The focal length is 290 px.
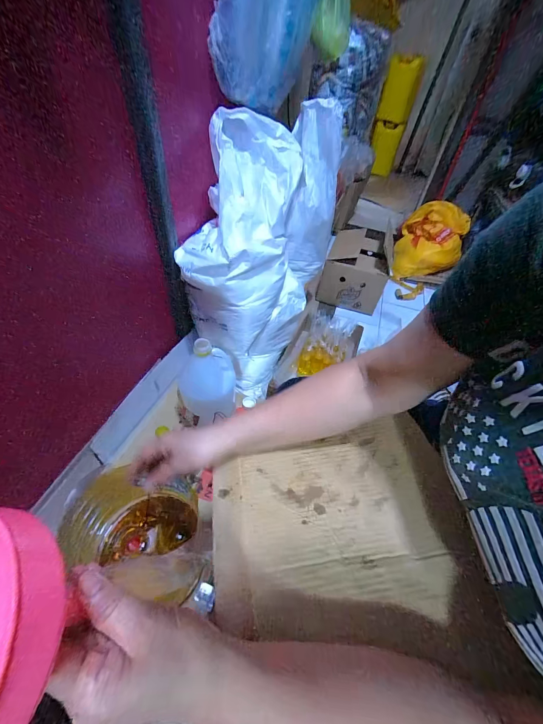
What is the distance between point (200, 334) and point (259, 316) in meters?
0.212

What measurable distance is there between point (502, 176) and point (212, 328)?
1691 millimetres

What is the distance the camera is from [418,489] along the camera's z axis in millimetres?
359

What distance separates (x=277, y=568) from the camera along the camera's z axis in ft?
0.972

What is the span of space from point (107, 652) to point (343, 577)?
0.675ft

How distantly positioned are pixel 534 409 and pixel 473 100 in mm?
1803

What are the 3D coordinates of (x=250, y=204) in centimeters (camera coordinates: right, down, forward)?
(-5.1, -38.6, 71.8)

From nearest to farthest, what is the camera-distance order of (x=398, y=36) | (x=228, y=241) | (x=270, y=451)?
(x=270, y=451) < (x=228, y=241) < (x=398, y=36)

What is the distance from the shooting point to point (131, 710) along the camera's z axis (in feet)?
0.544

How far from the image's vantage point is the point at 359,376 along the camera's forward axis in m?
0.350

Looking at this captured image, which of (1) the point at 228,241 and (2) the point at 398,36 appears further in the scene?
(2) the point at 398,36

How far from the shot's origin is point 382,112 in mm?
2115

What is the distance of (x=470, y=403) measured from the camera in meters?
0.244

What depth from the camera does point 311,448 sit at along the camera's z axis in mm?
399

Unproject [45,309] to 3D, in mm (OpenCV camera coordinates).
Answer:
(-541, -126, 702)

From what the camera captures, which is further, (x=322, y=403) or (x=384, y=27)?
(x=384, y=27)

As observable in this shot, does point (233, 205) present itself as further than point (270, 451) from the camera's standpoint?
Yes

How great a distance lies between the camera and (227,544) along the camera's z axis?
12.50 inches

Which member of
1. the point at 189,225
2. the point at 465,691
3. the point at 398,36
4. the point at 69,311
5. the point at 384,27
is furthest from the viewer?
the point at 398,36

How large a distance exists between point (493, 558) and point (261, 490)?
22.8cm

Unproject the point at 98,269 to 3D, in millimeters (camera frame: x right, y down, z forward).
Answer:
(-418, -225, 709)

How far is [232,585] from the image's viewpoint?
28.6 cm

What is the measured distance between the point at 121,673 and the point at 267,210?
0.822 meters
